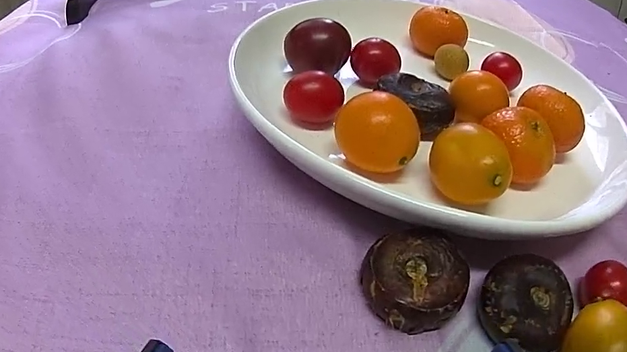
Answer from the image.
[request] When pixel columns are numbered from the left, which object has the smaller column index, the dark brown fruit at [413, 274] or the red tomato at [312, 95]?
[reply] the red tomato
[request] After turning this image a quarter turn clockwise, is the red tomato at [312, 95] above or below the dark brown fruit at [413, 274]?
[reply] above
